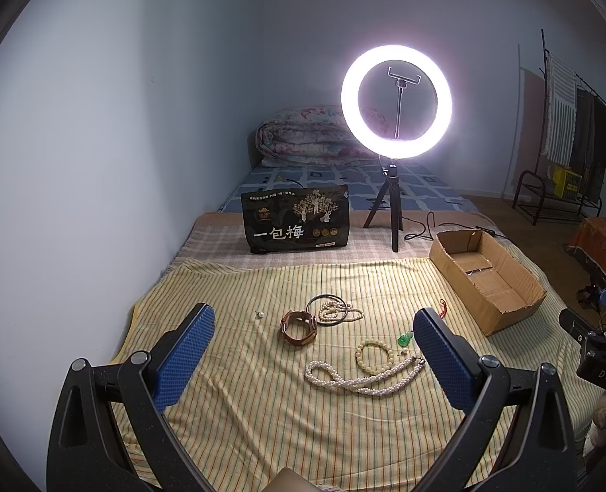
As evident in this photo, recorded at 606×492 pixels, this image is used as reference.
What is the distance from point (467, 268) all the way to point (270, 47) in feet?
5.846

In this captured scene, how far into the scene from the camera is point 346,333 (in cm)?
37.4

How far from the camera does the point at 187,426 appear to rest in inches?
9.14

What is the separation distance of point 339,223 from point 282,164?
0.825 metres

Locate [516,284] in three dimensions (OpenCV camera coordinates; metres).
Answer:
(0.468, 0.089, 0.383)

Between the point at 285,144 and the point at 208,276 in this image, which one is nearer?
the point at 208,276

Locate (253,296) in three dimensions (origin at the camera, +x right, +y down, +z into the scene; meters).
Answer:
(-0.093, 0.094, 0.447)

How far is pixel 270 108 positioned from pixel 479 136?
1.737 meters

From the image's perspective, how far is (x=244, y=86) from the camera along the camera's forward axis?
1.034 m

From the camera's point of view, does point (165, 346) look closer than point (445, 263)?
Yes

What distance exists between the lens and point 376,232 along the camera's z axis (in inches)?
25.32

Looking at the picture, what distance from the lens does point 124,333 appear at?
355 mm

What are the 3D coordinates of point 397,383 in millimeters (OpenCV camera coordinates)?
(130, 194, 289)

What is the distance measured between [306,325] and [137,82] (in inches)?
23.01

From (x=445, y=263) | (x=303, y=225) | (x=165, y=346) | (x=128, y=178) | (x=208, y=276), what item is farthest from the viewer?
(x=303, y=225)

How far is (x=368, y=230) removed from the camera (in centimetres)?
65.4

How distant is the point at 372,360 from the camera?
1.068 feet

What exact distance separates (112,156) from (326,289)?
0.478 m

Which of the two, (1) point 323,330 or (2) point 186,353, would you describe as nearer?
(2) point 186,353

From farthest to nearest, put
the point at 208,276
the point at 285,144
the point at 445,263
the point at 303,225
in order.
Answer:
the point at 285,144 → the point at 303,225 → the point at 208,276 → the point at 445,263

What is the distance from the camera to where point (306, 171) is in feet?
3.866

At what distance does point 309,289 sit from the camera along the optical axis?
0.464m

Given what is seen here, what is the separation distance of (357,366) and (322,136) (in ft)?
3.760
